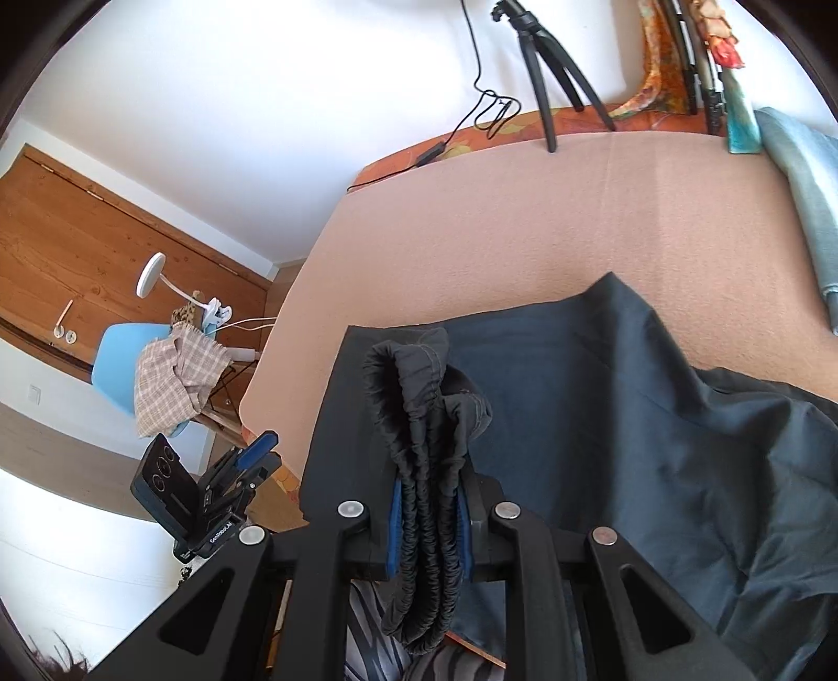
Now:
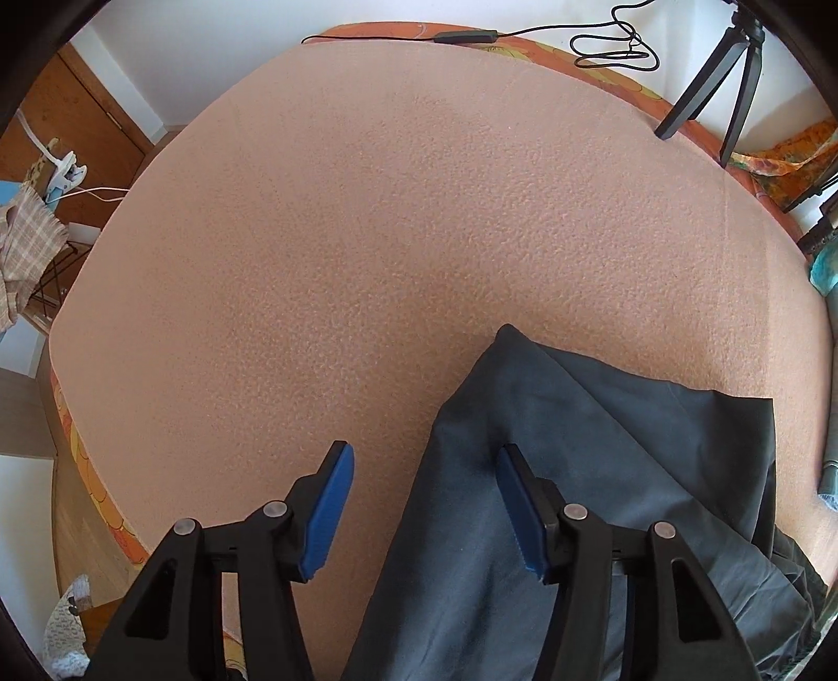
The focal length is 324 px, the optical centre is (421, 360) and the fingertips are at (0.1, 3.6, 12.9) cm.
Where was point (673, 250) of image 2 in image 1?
[552, 229]
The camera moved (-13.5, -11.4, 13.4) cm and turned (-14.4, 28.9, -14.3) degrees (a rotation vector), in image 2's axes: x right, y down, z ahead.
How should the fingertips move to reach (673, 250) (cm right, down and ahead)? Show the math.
Same point in image 1: (552, 229)
Lens distortion: too large to triangulate
Estimated depth ≈ 14.8 cm
Right of the camera ≈ 15.8 cm
Down from the camera ≈ -6.9 cm
From the fingertips = (right, down, depth) − fingertips = (15.8, -6.9, 14.8) − (0.1, 3.6, 12.9) = (15.7, -10.5, 1.9) cm
Between the fingers? no
